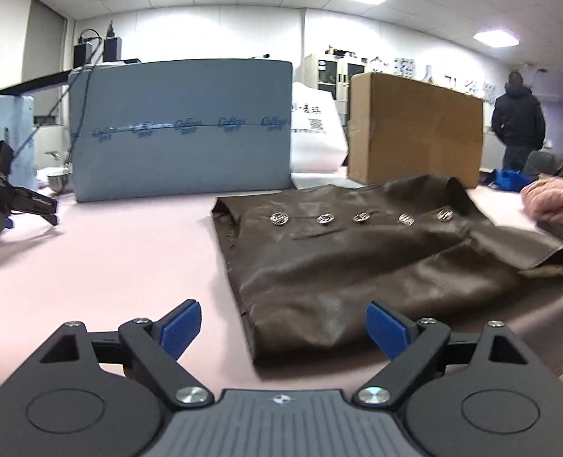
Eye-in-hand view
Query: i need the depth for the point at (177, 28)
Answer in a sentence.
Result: The point at (177, 28) sits about 3.51 m away.
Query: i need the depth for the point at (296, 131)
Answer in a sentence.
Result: The point at (296, 131) sits about 0.90 m away.
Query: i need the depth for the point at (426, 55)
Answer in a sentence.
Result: The point at (426, 55) sits about 4.27 m away.
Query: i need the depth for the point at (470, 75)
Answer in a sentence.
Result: The point at (470, 75) sits about 4.51 m away.
